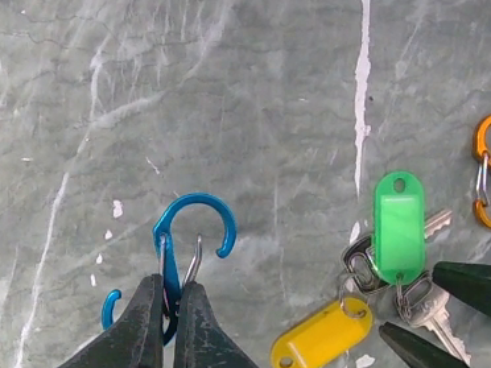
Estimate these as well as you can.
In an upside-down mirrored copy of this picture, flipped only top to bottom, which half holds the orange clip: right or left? Right
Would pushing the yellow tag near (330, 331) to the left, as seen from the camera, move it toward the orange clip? No
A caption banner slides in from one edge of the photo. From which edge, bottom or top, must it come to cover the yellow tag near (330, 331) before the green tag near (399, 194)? Bottom
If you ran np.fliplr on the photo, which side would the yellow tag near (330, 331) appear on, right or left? Left
